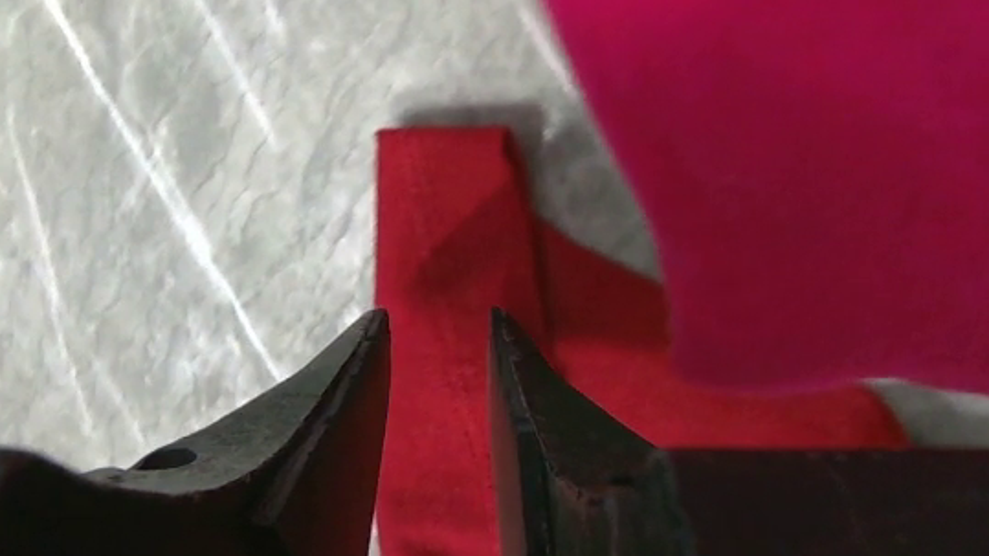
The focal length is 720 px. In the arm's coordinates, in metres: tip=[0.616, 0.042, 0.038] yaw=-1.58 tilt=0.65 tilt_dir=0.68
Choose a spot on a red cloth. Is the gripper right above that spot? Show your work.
Red cloth: pixel (466, 250)
Spot straight below the gripper: (463, 307)
Offset right in the image ≈ 0.001 m
Offset up in the image ≈ 0.014 m
Image right, in the arm's axes = (cos(yaw), sin(yaw)) = (cos(-1.58), sin(-1.58)) = (-0.009, -1.000)
Image up, in the arm's axes = (-sin(yaw), cos(yaw)) = (1.000, -0.009)
Move = offset right * image right + offset up * image up = 0.001 * (-0.009, -1.000) + 0.014 * (1.000, -0.009) = (0.014, -0.001) m
New position = tip + move = (0.616, 0.042) + (0.014, -0.001) = (0.630, 0.041) m
Distance to move = sqrt(0.014^2 + (-0.001)^2) = 0.014 m
Lined up (within 0.02 m)? 0.014 < 0.02, so yes
